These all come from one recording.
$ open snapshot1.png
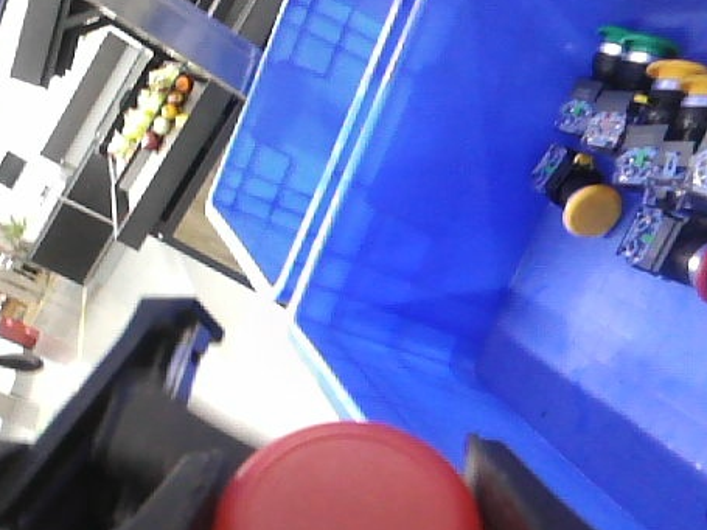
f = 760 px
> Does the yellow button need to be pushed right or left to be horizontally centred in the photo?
left
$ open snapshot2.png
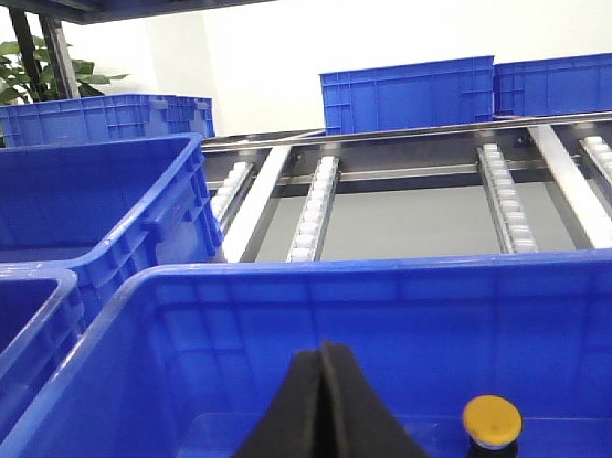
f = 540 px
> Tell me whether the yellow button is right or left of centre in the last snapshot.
right
